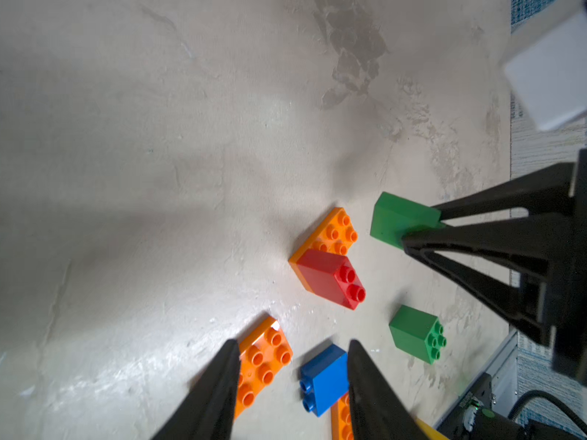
To find the blue brick at (x=324, y=371) in the image after spotting the narrow green brick at (x=415, y=327), should I look left or right? Answer: left
After swapping the positions of the blue brick at (x=324, y=371) and the narrow green brick at (x=415, y=327) in an editor, which side of the blue brick at (x=324, y=371) is the narrow green brick at (x=415, y=327) on, right or left? Answer: left
